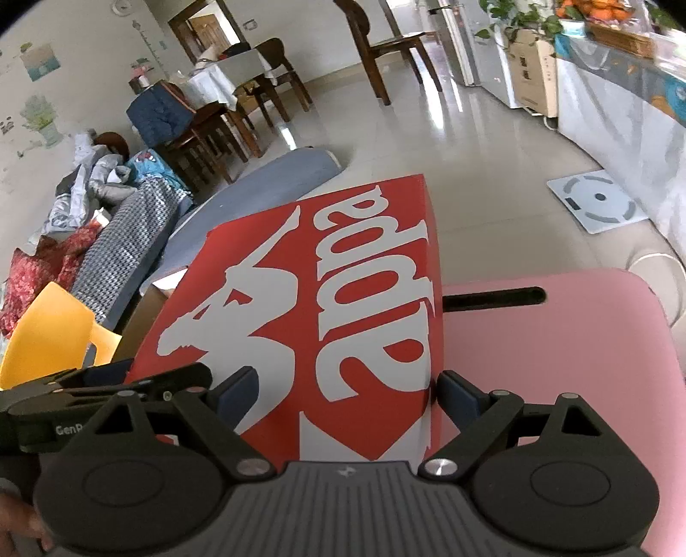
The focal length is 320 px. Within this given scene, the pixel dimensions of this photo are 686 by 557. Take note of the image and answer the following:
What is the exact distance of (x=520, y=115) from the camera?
1.044 meters

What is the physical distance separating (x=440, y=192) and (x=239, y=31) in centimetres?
367.5

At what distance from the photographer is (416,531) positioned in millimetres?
38

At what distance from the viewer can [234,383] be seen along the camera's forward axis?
0.108 meters

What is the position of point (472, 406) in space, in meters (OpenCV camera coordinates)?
(0.041, 0.036, 0.092)

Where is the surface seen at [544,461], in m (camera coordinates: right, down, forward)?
(0.041, 0.034, 0.049)

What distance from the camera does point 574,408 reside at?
0.068 metres

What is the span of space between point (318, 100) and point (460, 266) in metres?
2.651

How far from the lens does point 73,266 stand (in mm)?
1039

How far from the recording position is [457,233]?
0.739 m

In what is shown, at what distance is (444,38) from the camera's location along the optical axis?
4.864 ft

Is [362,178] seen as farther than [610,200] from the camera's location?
Yes

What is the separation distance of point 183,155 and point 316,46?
2209 millimetres

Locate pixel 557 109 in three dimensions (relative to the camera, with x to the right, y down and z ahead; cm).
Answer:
(75.8, -66.9, 80.8)

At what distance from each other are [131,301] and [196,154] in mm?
1403

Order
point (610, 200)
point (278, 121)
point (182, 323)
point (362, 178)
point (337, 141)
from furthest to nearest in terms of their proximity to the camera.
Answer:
point (278, 121)
point (337, 141)
point (362, 178)
point (610, 200)
point (182, 323)

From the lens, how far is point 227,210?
121.8 cm

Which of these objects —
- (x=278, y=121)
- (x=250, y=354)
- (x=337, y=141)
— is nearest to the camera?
(x=250, y=354)

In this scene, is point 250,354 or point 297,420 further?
point 250,354

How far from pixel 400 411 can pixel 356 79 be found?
3419 millimetres

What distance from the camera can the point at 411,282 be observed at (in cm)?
14.8

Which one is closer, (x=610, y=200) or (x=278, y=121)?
(x=610, y=200)

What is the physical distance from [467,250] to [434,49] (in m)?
2.960
